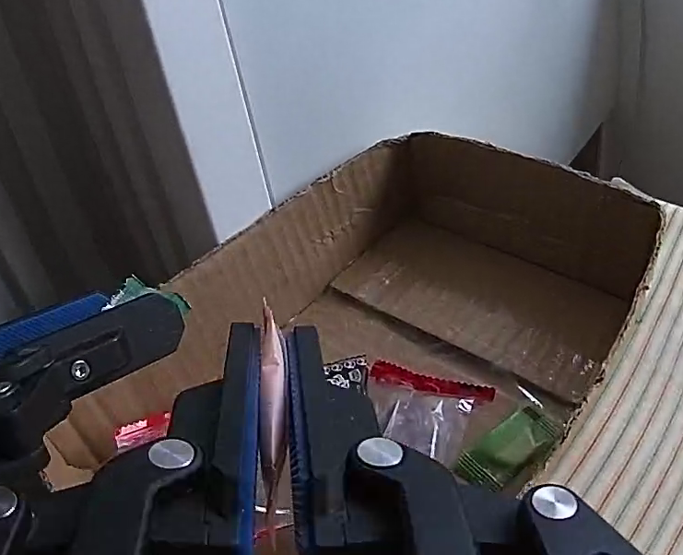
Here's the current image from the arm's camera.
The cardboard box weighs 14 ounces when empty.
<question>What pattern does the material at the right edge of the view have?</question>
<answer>It has thin coloured stripes on a cream background.</answer>
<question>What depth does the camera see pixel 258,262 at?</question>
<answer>~10.8 in</answer>
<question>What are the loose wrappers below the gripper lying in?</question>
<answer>They're lying in an open brown cardboard box.</answer>
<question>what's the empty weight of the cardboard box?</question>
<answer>14 ounces</answer>
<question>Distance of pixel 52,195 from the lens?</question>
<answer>~12.7 in</answer>
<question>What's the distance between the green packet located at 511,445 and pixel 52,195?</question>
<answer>~11.6 in</answer>
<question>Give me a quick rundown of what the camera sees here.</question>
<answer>A black gripper with blue-lined jaws is pinching a thin pinkish item over an open cardboard box. A few small wrappers, including red-edged clear ones and a green one, lie in the box. There's a pale flat panel behind it and a striped surface off to the right.</answer>
